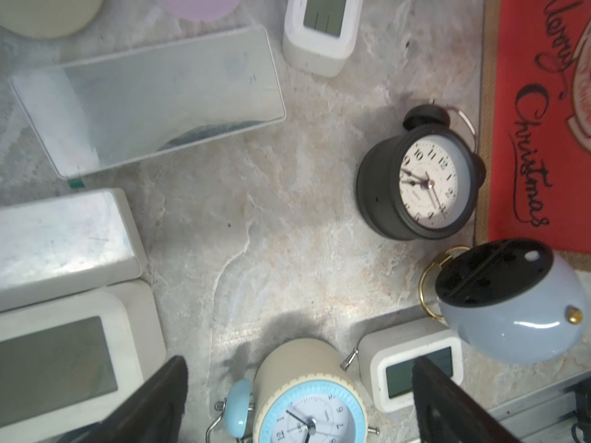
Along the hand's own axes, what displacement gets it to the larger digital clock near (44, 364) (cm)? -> 14.9 to the left; 4.2 down; 3.0 forward
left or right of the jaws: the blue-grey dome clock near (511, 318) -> right
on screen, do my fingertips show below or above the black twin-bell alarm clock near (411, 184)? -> Below
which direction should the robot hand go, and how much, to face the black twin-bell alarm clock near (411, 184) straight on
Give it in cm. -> 8.2 to the right; 2.8 up
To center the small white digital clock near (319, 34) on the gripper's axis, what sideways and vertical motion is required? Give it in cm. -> 1.1 to the right; 12.2 up
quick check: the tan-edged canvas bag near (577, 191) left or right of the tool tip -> right
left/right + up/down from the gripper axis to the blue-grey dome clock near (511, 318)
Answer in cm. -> 12.8 to the right; 3.0 down
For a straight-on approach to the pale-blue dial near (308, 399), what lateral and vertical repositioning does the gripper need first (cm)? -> 0.3 to the right; 9.6 down
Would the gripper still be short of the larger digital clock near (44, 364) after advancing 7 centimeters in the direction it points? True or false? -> False
